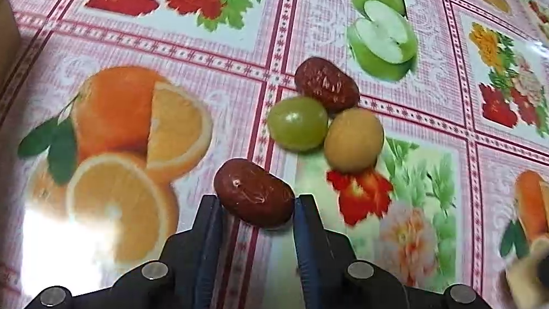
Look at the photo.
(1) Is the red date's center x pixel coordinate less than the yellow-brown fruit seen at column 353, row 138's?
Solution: yes
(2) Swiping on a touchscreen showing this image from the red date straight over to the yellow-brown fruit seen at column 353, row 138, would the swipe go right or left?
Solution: right
